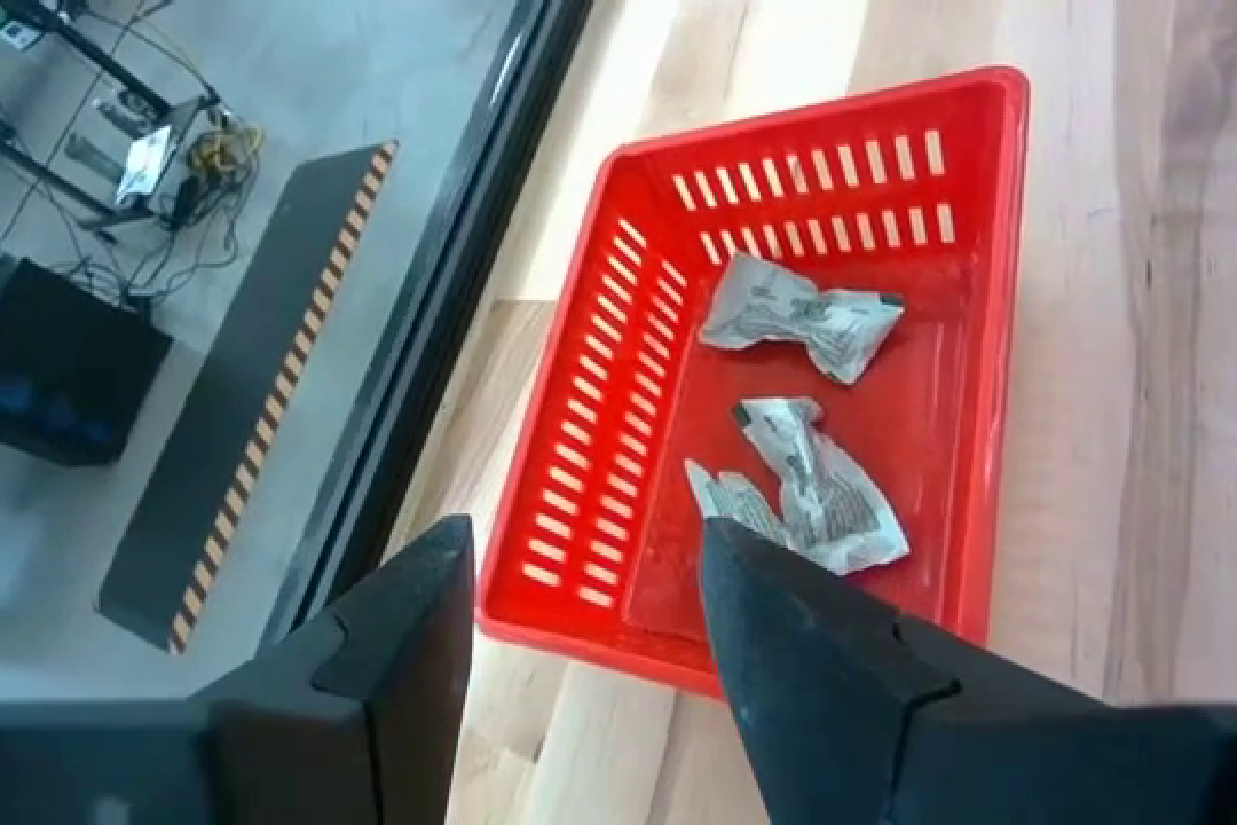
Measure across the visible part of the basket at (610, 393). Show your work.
Physical size ~ 11.3 cm
Edge pixels: (546, 356), (1007, 393)
Size in pixels = sqrt((1007 - 546)**2 + (393 - 356)**2) = 462 px
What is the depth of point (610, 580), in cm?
22.5
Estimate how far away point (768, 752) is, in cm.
8.3
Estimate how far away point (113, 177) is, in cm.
293.3
